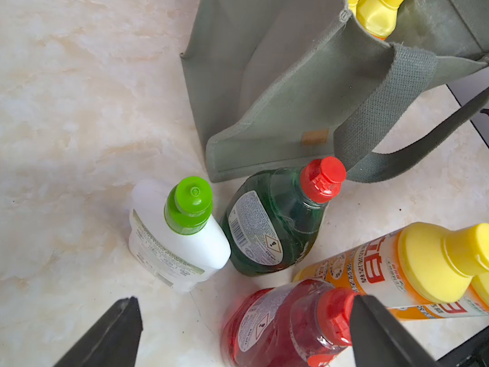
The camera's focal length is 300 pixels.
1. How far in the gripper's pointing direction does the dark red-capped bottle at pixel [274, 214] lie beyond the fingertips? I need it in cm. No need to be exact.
14cm
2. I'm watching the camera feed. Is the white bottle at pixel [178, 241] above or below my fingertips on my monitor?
Above
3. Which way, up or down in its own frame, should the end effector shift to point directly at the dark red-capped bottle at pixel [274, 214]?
Down
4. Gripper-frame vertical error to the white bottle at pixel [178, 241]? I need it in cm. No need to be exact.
Down: 6cm
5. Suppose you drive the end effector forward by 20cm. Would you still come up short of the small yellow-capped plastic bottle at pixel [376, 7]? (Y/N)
Y
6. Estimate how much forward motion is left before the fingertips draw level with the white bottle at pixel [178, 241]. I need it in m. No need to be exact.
0.09m
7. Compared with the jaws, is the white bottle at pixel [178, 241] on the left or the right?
Left
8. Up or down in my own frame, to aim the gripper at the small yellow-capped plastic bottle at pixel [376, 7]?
Up
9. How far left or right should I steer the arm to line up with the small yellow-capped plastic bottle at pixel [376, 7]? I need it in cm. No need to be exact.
Right: 15cm
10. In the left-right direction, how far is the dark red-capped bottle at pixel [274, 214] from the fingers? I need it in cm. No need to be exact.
Right: 3cm
